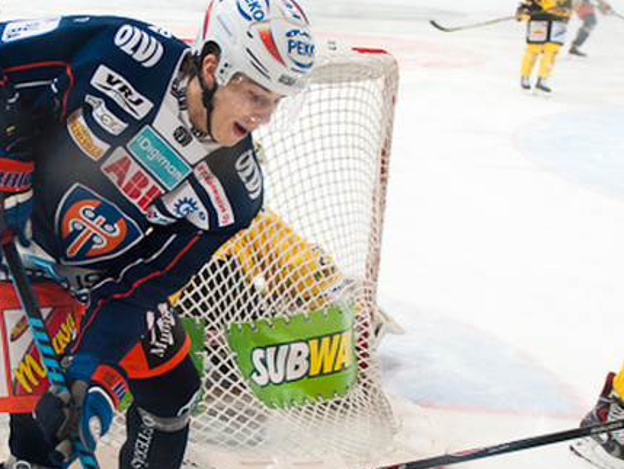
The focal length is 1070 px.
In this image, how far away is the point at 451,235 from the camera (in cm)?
540

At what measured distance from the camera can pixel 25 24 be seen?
2026 millimetres

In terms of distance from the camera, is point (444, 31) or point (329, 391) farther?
point (444, 31)

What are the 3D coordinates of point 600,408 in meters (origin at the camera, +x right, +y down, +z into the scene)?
(0.82, 0.51, 3.25)

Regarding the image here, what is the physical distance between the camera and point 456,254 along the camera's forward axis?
16.8ft

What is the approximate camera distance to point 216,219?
1956mm

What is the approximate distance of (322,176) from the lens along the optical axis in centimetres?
342

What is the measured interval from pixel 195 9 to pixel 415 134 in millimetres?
8122

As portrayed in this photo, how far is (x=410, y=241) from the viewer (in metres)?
5.26

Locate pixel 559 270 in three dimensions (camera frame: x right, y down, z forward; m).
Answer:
(1.07, 0.17, 5.01)

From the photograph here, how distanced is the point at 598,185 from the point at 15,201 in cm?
518

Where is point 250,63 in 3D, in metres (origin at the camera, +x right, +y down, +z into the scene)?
(-0.11, -0.29, 1.86)

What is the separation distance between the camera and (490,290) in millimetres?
4668

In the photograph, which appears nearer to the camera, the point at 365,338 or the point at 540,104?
the point at 365,338

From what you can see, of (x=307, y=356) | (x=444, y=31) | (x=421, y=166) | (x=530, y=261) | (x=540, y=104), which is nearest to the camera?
(x=307, y=356)

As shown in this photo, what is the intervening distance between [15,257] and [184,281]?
1.08 feet

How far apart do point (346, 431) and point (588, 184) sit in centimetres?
397

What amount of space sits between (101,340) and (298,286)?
138 cm

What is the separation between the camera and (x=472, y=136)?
7.92 meters

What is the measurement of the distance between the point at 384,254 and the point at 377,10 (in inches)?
479

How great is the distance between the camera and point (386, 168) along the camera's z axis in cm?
321

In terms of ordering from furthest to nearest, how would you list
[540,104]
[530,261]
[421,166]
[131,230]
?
1. [540,104]
2. [421,166]
3. [530,261]
4. [131,230]

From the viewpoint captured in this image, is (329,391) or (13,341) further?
(329,391)
